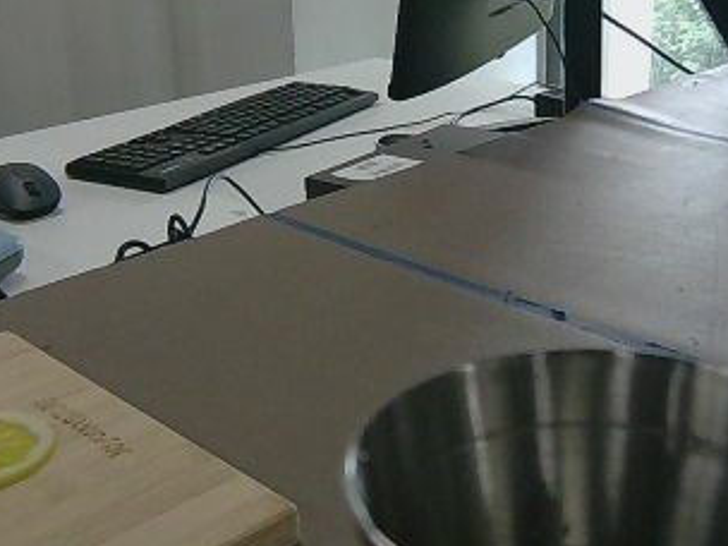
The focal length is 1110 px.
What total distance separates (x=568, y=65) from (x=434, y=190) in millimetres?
391

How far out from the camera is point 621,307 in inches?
25.57

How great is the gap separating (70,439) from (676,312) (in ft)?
1.115

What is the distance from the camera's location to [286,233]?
0.782m

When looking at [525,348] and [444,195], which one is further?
[444,195]

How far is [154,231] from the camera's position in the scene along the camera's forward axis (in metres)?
1.087

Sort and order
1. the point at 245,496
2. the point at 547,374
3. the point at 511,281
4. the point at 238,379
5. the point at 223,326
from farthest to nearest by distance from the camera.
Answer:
the point at 511,281 → the point at 223,326 → the point at 238,379 → the point at 245,496 → the point at 547,374

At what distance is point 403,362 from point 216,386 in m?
0.097

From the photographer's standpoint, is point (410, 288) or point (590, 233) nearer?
point (410, 288)

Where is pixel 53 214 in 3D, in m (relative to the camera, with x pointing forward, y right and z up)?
(1.140, -0.304, 0.059)

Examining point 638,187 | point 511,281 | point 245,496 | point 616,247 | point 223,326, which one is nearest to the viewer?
point 245,496

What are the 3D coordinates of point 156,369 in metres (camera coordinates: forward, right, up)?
(0.600, -0.107, -0.050)

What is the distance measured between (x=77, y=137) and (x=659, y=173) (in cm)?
79.2

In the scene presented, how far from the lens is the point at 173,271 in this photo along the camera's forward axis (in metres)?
0.724

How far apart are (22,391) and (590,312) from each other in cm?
30.8

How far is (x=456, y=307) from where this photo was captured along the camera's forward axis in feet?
2.160

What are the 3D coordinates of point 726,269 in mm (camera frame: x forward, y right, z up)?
(697, 233, 2)

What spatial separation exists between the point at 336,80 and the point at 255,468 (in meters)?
1.222

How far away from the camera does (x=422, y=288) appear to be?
686mm

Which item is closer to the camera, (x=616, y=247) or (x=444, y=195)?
(x=616, y=247)

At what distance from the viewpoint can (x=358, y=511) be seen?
0.186 metres

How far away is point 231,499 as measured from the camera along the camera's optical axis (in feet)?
1.494

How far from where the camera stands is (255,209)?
3.735 ft
